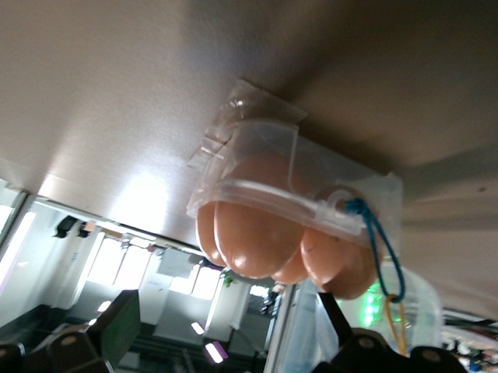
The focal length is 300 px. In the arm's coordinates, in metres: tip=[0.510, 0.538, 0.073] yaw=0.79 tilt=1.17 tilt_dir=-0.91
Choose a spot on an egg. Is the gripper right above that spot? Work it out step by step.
Egg: pixel (205, 221)
Spot straight below the gripper: (268, 169)
Gap right in the image ≈ -0.026 m
Gap up in the image ≈ 0.006 m, ignoring height (the point only appears below the landing spot because of the viewpoint)
Image right, in the arm's axes = (cos(yaw), sin(yaw)) = (cos(0.79), sin(0.79)) = (0.704, 0.710)
Image up, in the arm's axes = (-sin(yaw), cos(yaw)) = (-0.710, 0.704)
Move = gap right × image right + gap up × image up = -0.026 × (0.704, 0.710) + 0.006 × (-0.710, 0.704) = (-0.023, -0.014) m
Target = tip + move = (0.510, 0.538) + (-0.023, -0.014) = (0.487, 0.524) m
Length of the move = √((-0.023)² + (-0.014)²) = 0.027 m
Lined up (within 0.02 m)? 0.027 ≥ 0.02, so no
